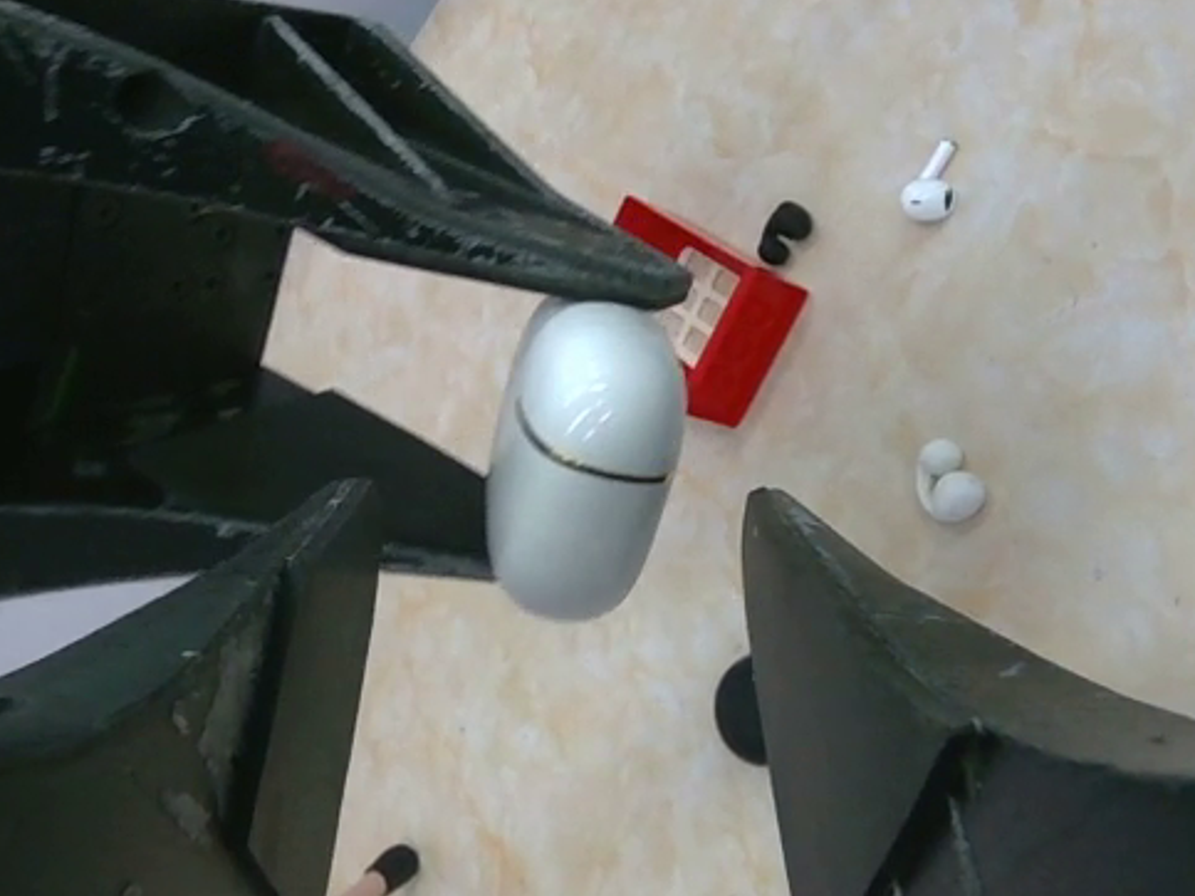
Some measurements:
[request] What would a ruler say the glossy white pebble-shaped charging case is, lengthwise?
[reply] 4.3 centimetres.
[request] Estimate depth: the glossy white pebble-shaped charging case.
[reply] 13.9 centimetres.
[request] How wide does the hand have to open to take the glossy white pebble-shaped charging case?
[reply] 2.5 centimetres.
